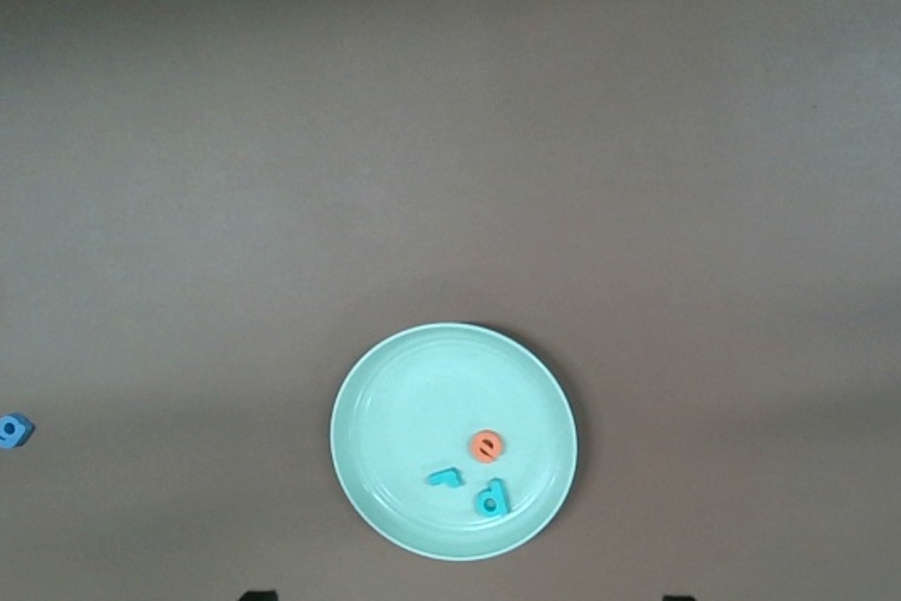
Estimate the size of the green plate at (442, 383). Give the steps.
Real size ~ 19.8 cm
Opposite edges: (331, 442), (576, 442)
Size in pixels = 576 - 331 = 245 px
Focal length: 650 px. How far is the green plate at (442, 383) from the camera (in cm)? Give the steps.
Distance = focal length * real size / size in pixels = 650 * 19.8 / 245 = 52.5 cm
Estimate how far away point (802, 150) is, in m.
0.47
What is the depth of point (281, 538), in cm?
57.7
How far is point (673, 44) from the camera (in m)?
0.46
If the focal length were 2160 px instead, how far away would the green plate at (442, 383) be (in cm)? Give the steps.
Distance = focal length * real size / size in pixels = 2160 * 19.8 / 245 = 174.6 cm
